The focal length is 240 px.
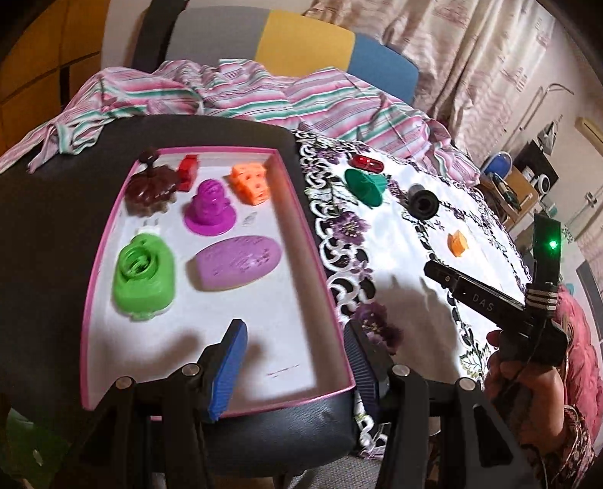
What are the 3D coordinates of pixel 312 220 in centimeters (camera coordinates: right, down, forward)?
(1.4, -3.0, 29.2)

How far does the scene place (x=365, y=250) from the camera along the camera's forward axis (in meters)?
0.276

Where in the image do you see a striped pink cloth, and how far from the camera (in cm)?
(238, 94), 55.9 cm

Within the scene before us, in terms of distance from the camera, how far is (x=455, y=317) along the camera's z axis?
25.6cm

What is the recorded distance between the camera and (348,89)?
68.4 cm

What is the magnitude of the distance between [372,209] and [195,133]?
332 mm

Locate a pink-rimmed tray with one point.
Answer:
[296,208]

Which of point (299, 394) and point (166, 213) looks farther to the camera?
point (166, 213)

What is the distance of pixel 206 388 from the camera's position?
0.202ft

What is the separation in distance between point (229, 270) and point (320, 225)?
141 millimetres

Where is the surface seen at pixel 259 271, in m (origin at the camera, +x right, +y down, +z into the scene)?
(-0.034, 0.022, 0.190)

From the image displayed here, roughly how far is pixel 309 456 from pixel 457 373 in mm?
194

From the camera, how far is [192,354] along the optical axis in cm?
14.8

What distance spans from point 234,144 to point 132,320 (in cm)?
32.0

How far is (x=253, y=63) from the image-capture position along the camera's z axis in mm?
655

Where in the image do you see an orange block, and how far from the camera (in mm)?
[251, 179], 264 mm

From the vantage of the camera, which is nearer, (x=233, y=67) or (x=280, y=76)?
(x=233, y=67)

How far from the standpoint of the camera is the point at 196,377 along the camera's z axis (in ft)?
0.215

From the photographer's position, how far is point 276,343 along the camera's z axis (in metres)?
0.174

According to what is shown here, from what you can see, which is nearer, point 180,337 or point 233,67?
point 180,337
